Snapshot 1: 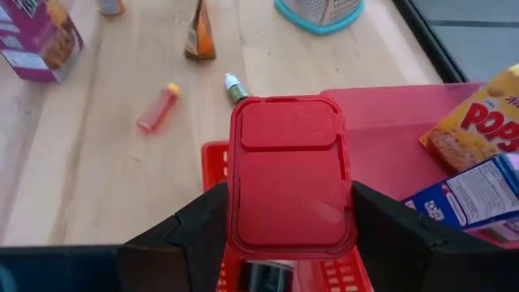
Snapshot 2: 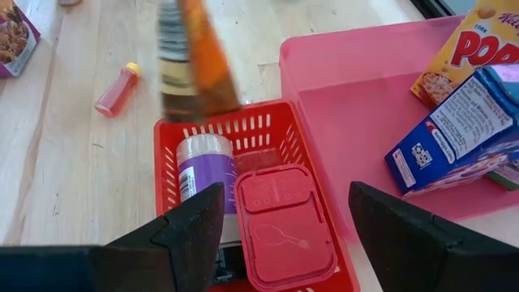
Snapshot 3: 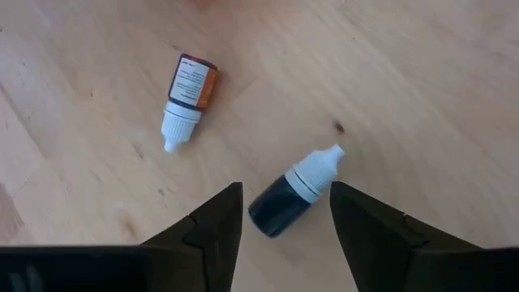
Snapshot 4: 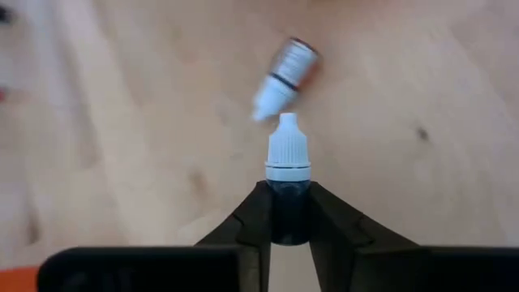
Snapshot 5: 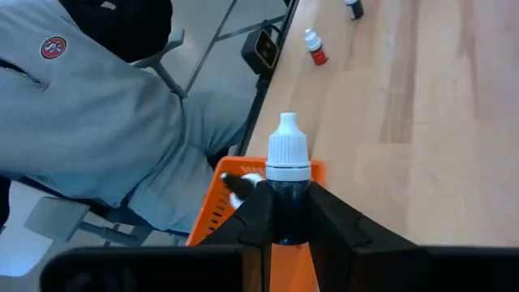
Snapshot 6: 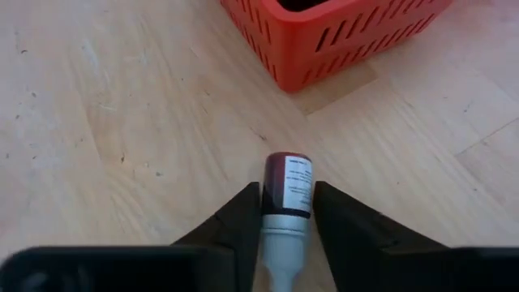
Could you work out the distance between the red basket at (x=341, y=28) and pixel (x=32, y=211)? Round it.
14cm

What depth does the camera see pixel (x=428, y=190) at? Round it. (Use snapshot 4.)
12cm

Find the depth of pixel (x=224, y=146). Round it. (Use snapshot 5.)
89cm

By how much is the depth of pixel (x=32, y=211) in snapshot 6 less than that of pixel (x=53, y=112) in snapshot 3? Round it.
7cm

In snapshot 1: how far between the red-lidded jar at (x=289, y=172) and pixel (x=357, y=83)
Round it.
32cm

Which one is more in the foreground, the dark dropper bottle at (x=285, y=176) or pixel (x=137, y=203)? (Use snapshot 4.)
the dark dropper bottle at (x=285, y=176)

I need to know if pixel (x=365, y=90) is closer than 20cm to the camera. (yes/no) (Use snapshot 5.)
no

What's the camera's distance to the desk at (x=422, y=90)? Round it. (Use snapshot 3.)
11cm

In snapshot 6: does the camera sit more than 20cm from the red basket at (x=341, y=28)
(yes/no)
no

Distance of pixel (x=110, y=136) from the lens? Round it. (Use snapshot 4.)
21cm

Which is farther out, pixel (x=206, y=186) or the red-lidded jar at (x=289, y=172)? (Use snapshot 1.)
pixel (x=206, y=186)

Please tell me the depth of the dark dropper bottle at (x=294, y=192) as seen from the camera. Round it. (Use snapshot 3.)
11cm

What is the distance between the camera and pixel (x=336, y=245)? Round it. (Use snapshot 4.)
7cm

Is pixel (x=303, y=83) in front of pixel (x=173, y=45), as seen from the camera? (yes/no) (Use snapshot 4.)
yes

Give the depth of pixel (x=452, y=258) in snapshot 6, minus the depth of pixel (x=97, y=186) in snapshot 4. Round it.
-17cm

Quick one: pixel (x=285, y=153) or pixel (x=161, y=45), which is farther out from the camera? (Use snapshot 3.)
pixel (x=161, y=45)

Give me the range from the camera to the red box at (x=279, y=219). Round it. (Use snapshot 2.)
14cm

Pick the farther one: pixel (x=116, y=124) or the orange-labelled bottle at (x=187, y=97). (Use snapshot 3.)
pixel (x=116, y=124)

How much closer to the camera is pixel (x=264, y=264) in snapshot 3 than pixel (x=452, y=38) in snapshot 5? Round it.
13cm

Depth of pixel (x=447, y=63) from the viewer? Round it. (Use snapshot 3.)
11cm

